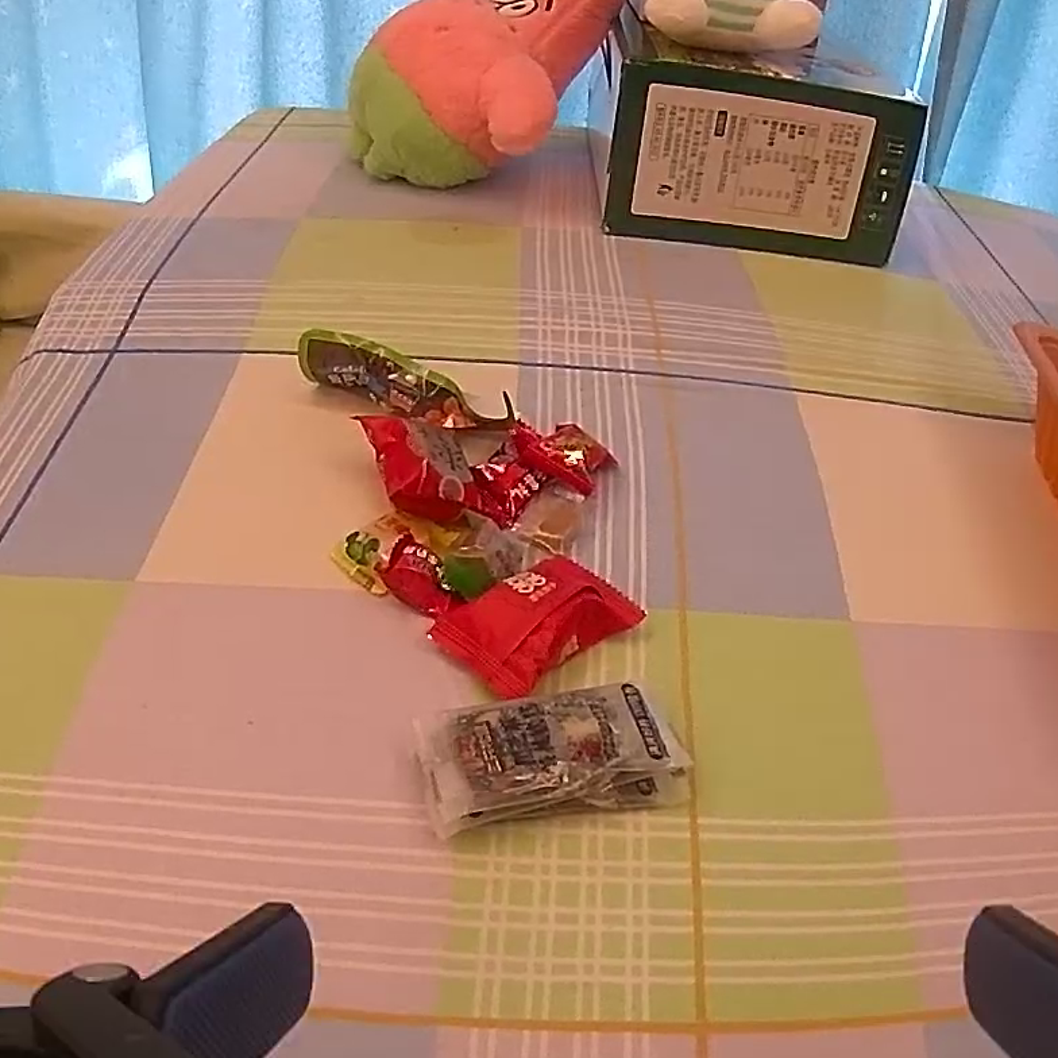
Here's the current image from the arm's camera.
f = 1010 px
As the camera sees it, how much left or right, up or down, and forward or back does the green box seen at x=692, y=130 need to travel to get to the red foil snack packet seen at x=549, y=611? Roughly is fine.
left: 3 inches, then down: 13 inches, then back: 9 inches

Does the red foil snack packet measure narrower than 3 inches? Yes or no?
yes

